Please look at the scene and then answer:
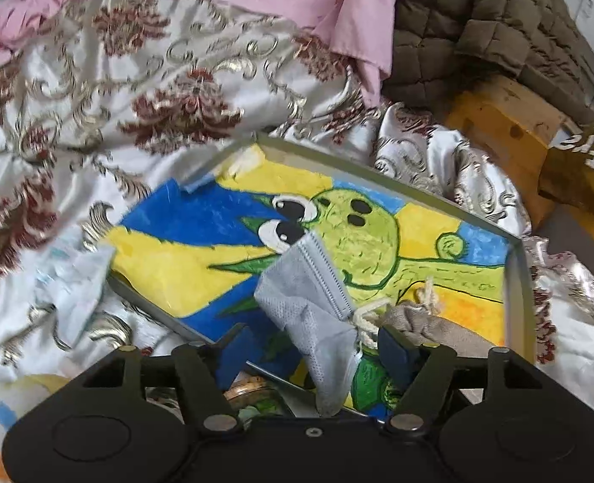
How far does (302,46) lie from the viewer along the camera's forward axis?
19.47 inches

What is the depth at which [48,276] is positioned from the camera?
0.173 metres

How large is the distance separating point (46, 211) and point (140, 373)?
27.4 cm

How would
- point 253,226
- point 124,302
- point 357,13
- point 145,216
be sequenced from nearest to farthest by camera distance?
point 124,302 < point 145,216 < point 253,226 < point 357,13

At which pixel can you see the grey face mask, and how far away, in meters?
[306,301], 0.167 meters

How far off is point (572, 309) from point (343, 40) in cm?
61.9

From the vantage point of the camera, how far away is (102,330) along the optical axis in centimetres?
19.5

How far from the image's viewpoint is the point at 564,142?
1.200ft

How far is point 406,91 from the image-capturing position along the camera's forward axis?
60.8 centimetres

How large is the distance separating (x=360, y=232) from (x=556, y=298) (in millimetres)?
235

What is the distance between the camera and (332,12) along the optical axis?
632mm

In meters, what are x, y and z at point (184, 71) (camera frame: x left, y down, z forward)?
(0.165, -0.246, 0.395)

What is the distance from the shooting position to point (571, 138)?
1.172 feet

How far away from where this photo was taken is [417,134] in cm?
47.7

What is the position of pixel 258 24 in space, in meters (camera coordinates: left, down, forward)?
(0.072, -0.383, 0.468)

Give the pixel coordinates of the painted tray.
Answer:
(517,296)

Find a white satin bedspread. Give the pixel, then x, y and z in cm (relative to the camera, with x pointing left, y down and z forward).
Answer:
(148, 101), at (19.4, -18.3, 35.6)

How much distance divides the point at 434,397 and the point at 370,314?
0.512 feet

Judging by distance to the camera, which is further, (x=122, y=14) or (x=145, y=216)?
(x=122, y=14)

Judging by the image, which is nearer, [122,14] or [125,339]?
[125,339]
